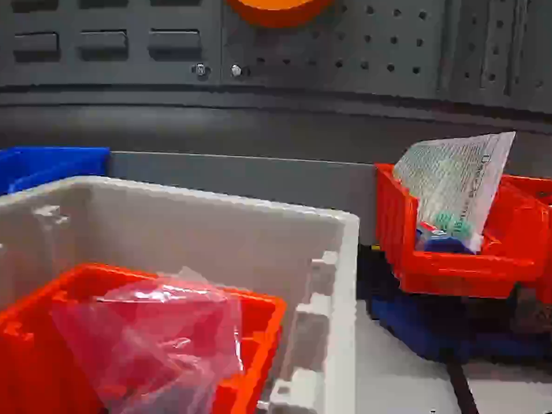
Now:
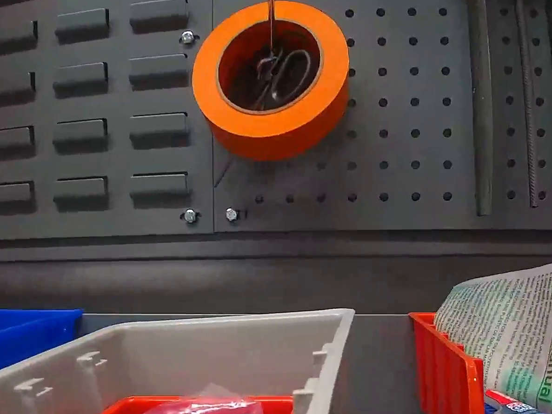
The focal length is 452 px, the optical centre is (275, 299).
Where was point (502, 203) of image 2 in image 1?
[459, 81]
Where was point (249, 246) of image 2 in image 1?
[249, 99]
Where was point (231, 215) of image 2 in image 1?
[236, 71]
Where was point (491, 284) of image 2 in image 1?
[437, 146]
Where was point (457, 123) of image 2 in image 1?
[432, 8]
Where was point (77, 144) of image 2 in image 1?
[99, 0]
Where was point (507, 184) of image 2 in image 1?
[465, 65]
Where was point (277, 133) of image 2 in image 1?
[283, 7]
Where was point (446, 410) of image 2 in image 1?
[392, 236]
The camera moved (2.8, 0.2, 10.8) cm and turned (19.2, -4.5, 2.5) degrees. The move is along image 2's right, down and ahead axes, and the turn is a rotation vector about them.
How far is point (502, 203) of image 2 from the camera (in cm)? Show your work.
Match in image 1: (459, 81)
Lens distortion: too large to triangulate
Depth by eye: about 34.9 cm
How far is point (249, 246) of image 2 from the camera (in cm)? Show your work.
Match in image 1: (249, 99)
Lens distortion: small
Corrected for the turn = (249, 99) rotated by (-19.2, 4.5, -2.5) degrees = (281, 263)
Parallax in x = 281 - 249 = 32 px
Pixels from centre = 281 - 275 = 6 px
Depth = (focal length * move right - pixels from centre * move ahead) / parallax = (452 * 2.8 - 6 * 10.8) / 32 = (1265.6 - 64.8) / 32 = 1200.8 / 32 = 37.5 cm
